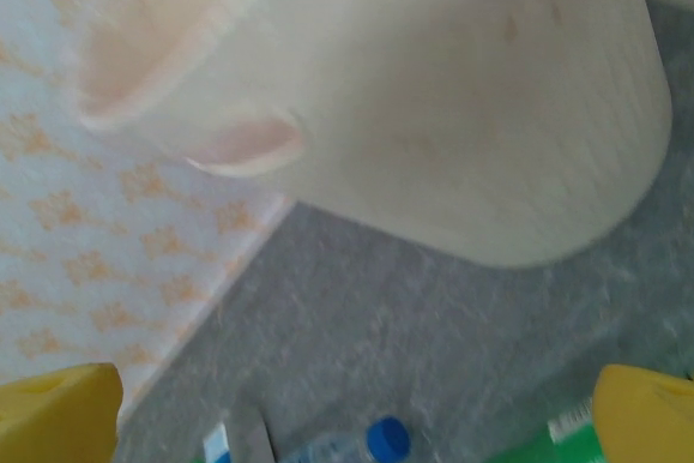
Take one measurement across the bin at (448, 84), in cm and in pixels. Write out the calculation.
Physical size ≈ 33.9 cm
Edges: (71, 96), (669, 96)
Size in the image = 669 − 71 = 598 px
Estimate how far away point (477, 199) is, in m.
0.239
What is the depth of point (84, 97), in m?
0.221
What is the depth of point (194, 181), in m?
0.569
